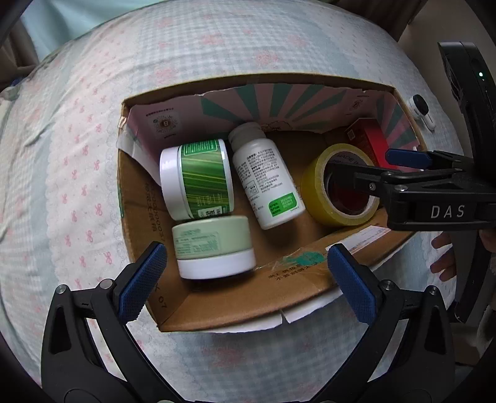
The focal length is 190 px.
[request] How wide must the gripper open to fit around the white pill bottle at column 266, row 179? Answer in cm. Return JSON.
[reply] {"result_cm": 4.2}
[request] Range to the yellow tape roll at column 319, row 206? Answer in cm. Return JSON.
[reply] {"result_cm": 18.0}
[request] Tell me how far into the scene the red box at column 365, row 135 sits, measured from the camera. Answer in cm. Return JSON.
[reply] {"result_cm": 20.0}
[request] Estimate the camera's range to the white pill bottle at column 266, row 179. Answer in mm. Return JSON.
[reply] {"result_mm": 156}
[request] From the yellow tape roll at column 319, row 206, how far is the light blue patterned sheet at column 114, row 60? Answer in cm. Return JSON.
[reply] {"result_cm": 40.3}
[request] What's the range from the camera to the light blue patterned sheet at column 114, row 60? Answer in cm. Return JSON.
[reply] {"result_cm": 21.9}
